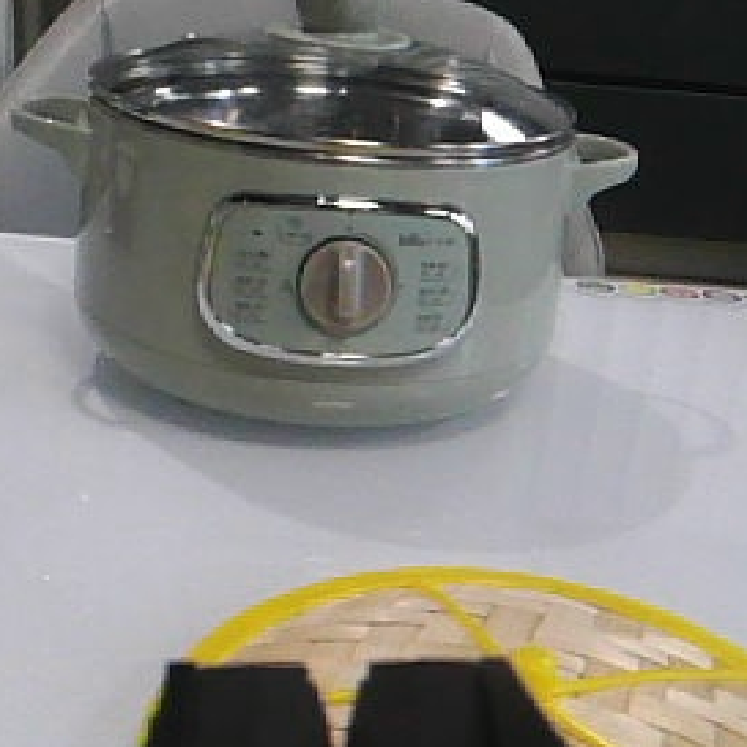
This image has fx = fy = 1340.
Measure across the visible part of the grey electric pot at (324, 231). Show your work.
True span ≈ 18.1 cm
Opposite edges: (321, 43), (333, 426)
Apparent span = √((333 − 321)² + (426 − 43)²) = 383 px
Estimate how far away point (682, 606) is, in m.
0.522
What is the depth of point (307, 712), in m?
0.111
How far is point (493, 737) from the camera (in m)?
0.106
